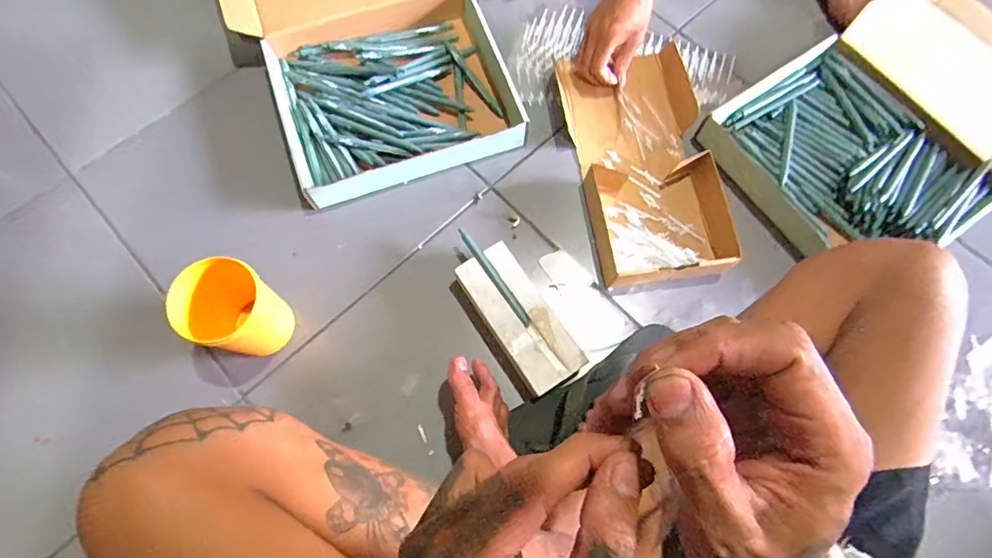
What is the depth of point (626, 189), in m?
0.630
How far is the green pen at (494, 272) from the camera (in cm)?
58.8
